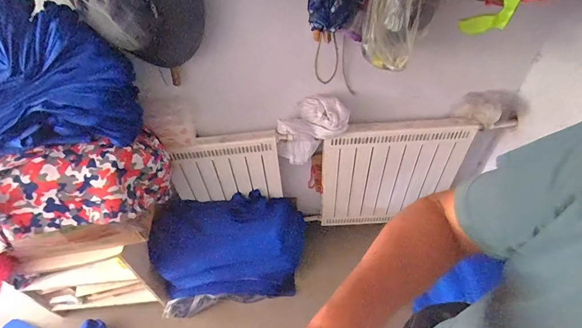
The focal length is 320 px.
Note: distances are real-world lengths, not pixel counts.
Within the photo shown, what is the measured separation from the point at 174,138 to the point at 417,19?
86.6 centimetres

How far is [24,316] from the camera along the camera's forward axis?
1.475m

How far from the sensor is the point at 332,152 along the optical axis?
1.267 m

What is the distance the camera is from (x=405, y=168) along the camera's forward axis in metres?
1.350

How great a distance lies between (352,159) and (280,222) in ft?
1.527

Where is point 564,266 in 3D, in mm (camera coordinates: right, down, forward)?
(199, 75, 235)

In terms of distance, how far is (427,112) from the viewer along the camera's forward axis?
48.43 inches

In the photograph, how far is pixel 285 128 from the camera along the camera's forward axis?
1131 millimetres

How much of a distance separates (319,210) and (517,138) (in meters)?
0.865

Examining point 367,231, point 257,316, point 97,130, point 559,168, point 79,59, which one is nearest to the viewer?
point 559,168

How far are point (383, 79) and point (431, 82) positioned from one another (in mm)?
166

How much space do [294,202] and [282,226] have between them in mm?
124

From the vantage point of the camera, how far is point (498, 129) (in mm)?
1199

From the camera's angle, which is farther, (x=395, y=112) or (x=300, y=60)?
(x=395, y=112)

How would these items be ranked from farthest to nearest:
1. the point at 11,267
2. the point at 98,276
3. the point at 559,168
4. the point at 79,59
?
1. the point at 98,276
2. the point at 11,267
3. the point at 79,59
4. the point at 559,168

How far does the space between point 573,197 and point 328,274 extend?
4.685ft

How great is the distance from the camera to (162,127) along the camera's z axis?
1137mm

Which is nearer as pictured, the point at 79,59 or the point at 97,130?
the point at 79,59

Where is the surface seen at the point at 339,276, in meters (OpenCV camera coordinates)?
(0.240, 0.554, 1.579)

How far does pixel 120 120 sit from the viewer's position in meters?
0.887

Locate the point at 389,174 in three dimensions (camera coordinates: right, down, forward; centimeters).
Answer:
(42.4, 4.3, 137.5)

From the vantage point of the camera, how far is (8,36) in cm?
76.1

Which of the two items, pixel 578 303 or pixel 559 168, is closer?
pixel 578 303
